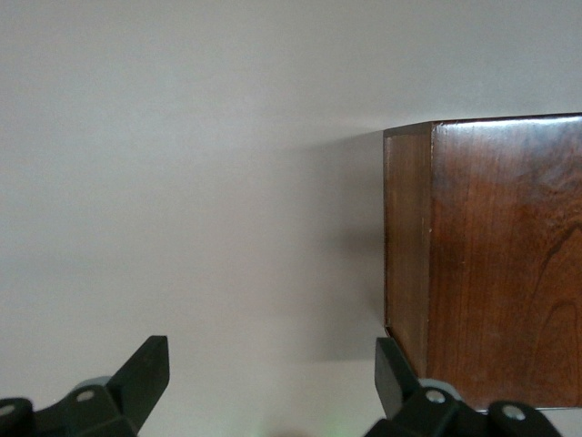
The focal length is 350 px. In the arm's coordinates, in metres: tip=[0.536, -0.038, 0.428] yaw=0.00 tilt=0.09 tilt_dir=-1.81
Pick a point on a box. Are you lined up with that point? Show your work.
Box: at (491, 264)
Where the gripper would land: (293, 214)
Error right in the picture ≈ 0.222 m
Error up in the picture ≈ -0.028 m
Picture right, in the arm's axes = (cos(yaw), sin(yaw)) = (cos(0.00), sin(0.00)) = (1.000, 0.000)
Picture up, in the arm's axes = (-sin(yaw), cos(yaw)) = (0.000, 1.000)
Move = error right × picture right + error up × picture up = 0.222 × (1.000, 0.000) + (-0.028) × (0.000, 1.000) = (0.222, -0.028) m
Goal = tip + move = (0.536, -0.038) + (0.222, -0.028) = (0.758, -0.066) m
Distance to move = √(0.222² + (-0.028)²) = 0.224 m
Lined up (within 0.02 m)? 0.224 ≥ 0.02, so no
